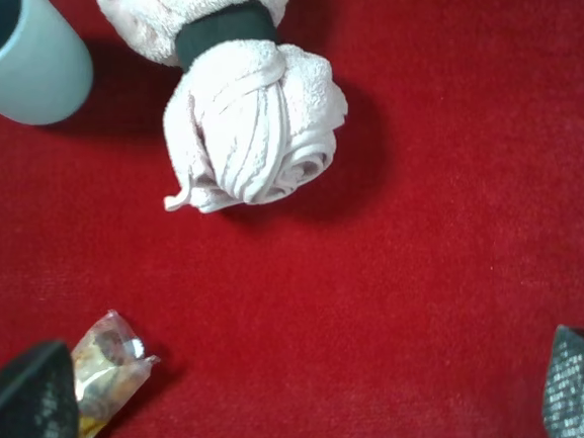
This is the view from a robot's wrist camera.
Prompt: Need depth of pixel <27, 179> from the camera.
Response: About 392 millimeters.

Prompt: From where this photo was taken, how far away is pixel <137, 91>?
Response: About 397 millimeters.

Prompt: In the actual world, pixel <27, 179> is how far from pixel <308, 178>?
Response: About 178 millimeters.

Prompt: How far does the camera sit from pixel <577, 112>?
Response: About 385 millimeters.

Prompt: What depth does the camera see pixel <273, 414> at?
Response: About 369 millimeters.

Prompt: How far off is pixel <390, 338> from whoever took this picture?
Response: About 372 millimeters.

